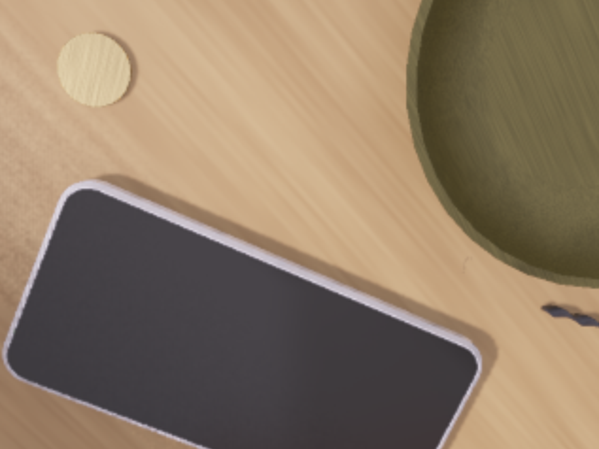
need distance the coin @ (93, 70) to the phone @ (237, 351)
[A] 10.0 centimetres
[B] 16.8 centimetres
[A]
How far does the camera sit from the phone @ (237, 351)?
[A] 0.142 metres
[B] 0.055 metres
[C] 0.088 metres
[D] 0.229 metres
[D]
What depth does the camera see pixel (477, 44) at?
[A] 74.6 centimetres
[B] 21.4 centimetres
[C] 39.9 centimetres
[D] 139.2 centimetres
[B]
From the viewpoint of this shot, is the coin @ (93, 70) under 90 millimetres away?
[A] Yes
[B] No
[B]
